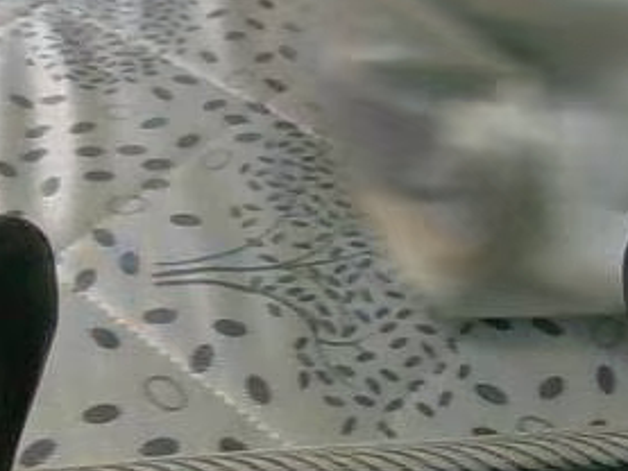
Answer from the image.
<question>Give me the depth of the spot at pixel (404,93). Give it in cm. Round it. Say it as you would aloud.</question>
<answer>Twenty-two centimetres.</answer>
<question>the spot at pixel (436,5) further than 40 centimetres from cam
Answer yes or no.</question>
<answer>No.</answer>
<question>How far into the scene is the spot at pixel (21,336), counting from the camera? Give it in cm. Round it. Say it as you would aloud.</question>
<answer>Nine centimetres.</answer>
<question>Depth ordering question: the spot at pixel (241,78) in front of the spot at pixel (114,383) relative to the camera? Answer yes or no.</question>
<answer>No.</answer>
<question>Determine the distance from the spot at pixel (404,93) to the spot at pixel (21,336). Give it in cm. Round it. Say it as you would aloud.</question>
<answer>Fourteen centimetres.</answer>
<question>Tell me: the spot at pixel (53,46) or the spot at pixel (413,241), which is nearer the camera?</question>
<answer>The spot at pixel (413,241).</answer>
